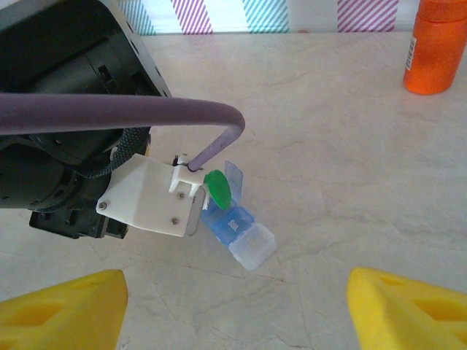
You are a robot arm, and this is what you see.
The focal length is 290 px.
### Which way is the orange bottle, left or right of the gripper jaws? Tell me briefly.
Right, that's it.

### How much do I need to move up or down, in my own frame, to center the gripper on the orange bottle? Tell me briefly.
Jog 6.9 cm up.

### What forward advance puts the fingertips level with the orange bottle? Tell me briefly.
Estimated 26.1 cm.

